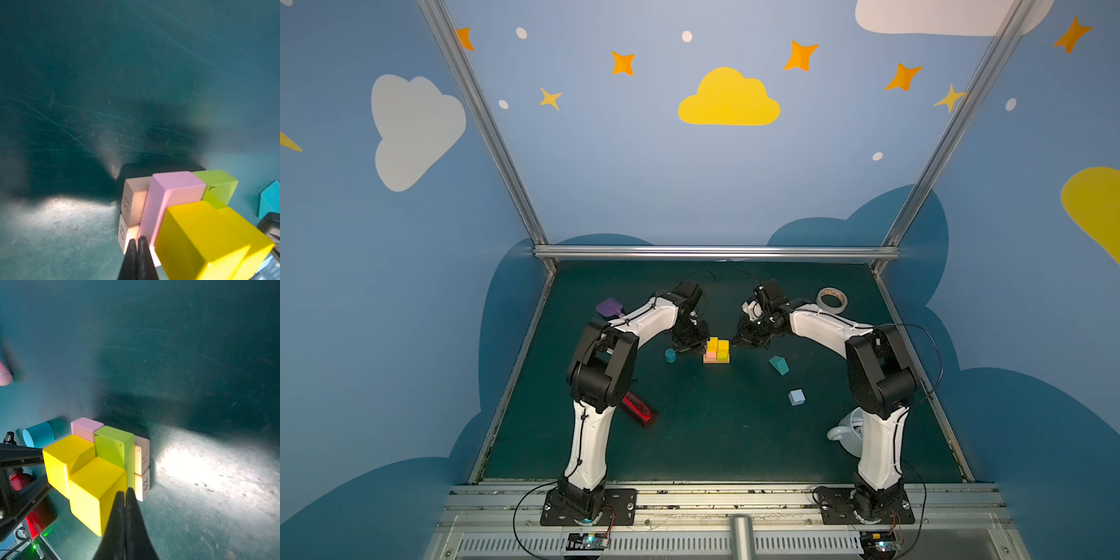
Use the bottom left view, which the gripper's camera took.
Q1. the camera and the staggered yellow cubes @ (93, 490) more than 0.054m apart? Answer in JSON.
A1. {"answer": true}

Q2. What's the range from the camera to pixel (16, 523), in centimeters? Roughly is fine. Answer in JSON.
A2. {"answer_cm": 12}

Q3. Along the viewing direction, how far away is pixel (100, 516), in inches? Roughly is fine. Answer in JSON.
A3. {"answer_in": 4}

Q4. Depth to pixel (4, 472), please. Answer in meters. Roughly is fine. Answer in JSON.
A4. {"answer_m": 0.12}

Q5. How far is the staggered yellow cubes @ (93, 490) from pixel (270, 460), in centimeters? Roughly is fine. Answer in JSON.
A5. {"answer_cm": 10}

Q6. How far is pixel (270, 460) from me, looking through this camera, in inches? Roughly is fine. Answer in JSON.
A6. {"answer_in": 4}

